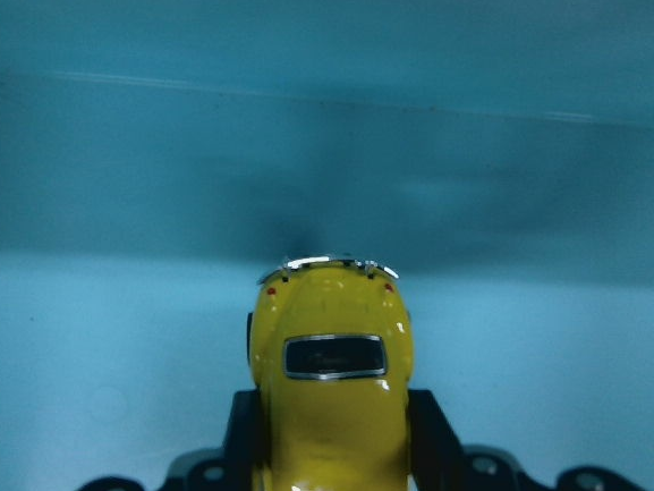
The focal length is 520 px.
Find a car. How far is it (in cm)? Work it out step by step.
Position in the image: (330, 330)
Opposite edges: (253, 379), (408, 379)
Apparent size = 408 - 253 = 155 px
Actual size: about 4.4 cm
Depth = focal length * actual size / apparent size = 520 * 4.4 / 155 = 14.8 cm
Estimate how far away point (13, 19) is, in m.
0.143
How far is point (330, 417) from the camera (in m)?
0.135
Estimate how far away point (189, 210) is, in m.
0.184
